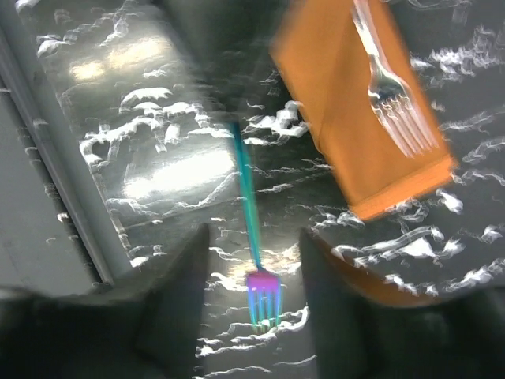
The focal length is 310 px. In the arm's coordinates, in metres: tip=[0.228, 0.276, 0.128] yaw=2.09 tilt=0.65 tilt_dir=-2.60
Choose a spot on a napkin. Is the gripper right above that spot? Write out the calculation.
Napkin: at (319, 57)
Where the gripper would land: (256, 186)
Error right in the image ≈ 0.047 m
Error up in the image ≈ 0.098 m
Image right, in the arm's axes = (cos(yaw), sin(yaw)) = (cos(2.09), sin(2.09)) = (-0.496, 0.868)
Image up, in the arm's axes = (-sin(yaw), cos(yaw)) = (-0.868, -0.496)
Move = error right × image right + error up × image up = 0.047 × (-0.496, 0.868) + 0.098 × (-0.868, -0.496) = (-0.108, -0.008) m
Goal = tip + move = (0.228, 0.276) + (-0.108, -0.008) = (0.120, 0.268) m
Distance to move = √((-0.108)² + (-0.008)²) = 0.108 m
Lined up (within 0.02 m)? 0.108 ≥ 0.02, so no
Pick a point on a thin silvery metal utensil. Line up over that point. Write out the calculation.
Thin silvery metal utensil: at (395, 108)
Where the gripper would land: (256, 186)
Error right in the image ≈ 0.106 m
Error up in the image ≈ 0.063 m
Image right, in the arm's axes = (cos(yaw), sin(yaw)) = (cos(2.09), sin(2.09)) = (-0.496, 0.868)
Image up, in the arm's axes = (-sin(yaw), cos(yaw)) = (-0.868, -0.496)
Move = error right × image right + error up × image up = 0.106 × (-0.496, 0.868) + 0.063 × (-0.868, -0.496) = (-0.107, 0.061) m
Goal = tip + move = (0.228, 0.276) + (-0.107, 0.061) = (0.121, 0.337) m
Distance to move = √((-0.107)² + 0.061²) = 0.123 m
Already lined up (within 0.02 m)? 0.123 ≥ 0.02, so no
